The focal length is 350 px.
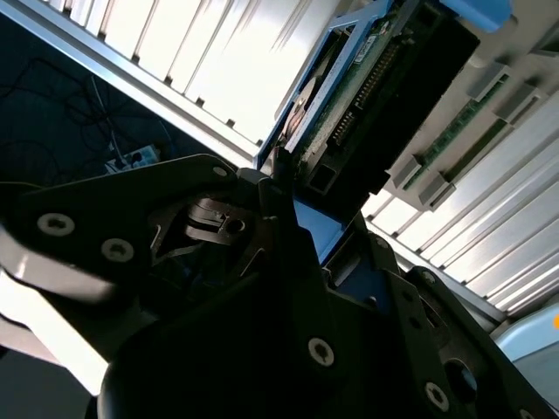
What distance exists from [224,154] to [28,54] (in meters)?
1.242

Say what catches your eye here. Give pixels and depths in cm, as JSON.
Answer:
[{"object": "exposed circuit board", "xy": [349, 83], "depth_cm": 13.2}]

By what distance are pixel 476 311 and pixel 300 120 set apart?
1.441 feet

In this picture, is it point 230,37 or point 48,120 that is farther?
point 48,120

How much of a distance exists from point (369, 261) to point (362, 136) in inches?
1.74

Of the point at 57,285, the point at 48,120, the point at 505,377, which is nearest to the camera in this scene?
the point at 57,285

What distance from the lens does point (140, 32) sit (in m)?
0.352

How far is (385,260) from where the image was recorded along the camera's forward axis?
117 millimetres

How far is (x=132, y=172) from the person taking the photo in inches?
3.66

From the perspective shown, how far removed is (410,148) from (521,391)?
1.001ft

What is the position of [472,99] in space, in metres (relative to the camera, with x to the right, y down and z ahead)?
(0.187, -0.105, 0.330)

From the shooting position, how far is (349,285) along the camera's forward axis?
12.0cm

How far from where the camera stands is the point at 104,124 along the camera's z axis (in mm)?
1304

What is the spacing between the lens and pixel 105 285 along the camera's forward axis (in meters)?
0.064

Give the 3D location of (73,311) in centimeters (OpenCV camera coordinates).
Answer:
(-3.9, 2.0, 6.5)

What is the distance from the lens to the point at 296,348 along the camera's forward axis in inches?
2.51

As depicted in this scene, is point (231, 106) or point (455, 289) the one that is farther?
point (455, 289)

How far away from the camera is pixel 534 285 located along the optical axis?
1.434 ft
